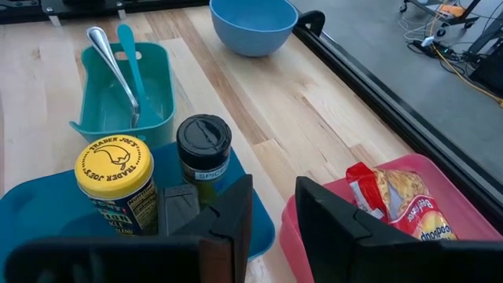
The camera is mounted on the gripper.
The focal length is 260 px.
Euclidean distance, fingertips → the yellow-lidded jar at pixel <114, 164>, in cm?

12.1

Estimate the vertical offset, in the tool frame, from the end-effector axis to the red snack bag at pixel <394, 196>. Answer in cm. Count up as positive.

-6.4

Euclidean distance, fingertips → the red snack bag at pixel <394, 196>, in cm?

15.7

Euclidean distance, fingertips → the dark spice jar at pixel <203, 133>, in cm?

11.1

